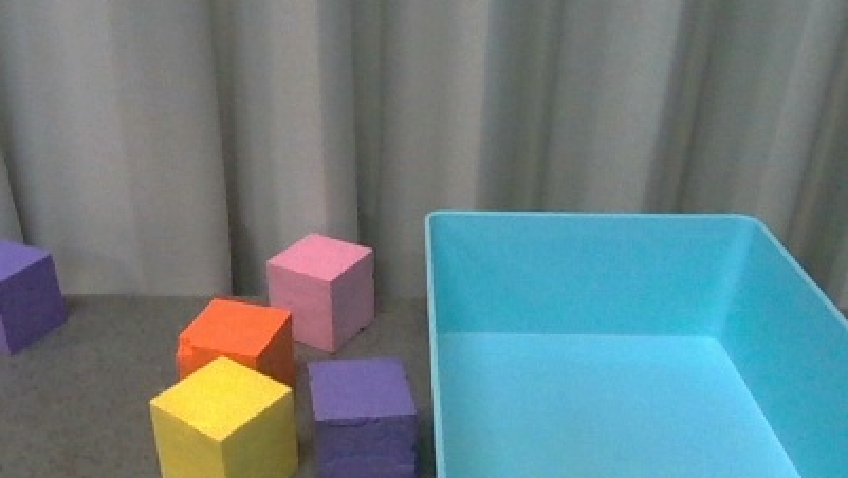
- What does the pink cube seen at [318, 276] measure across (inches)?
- 3.2 in
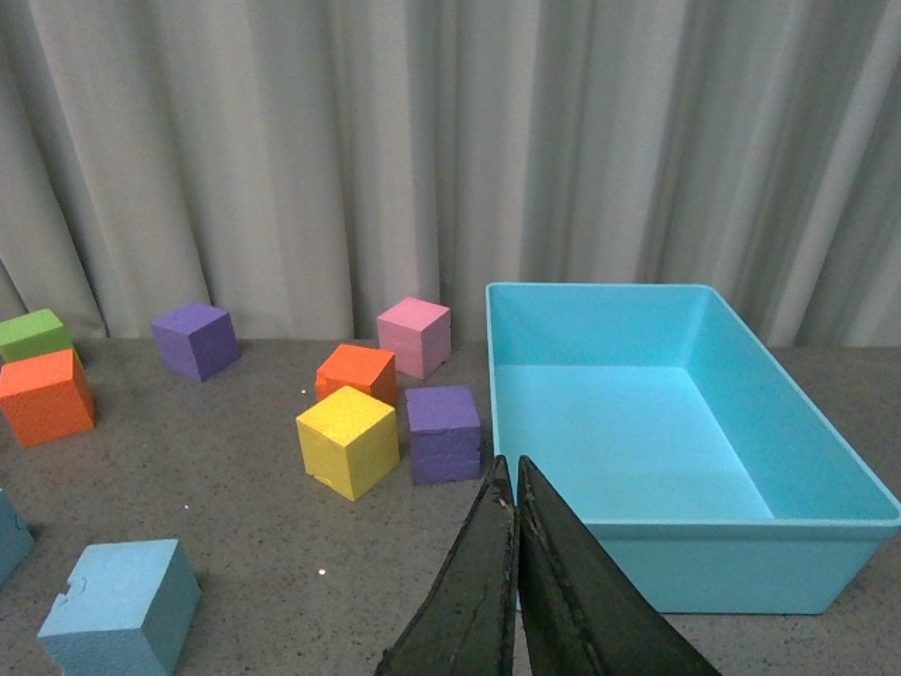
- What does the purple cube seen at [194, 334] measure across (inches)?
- 3.4 in
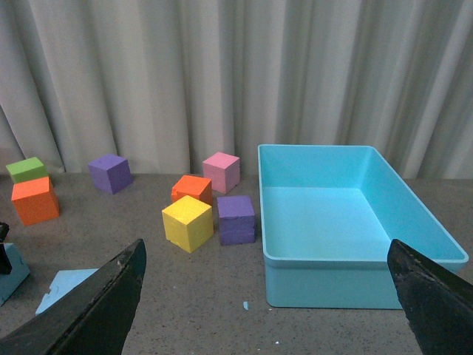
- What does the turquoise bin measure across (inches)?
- 10.9 in
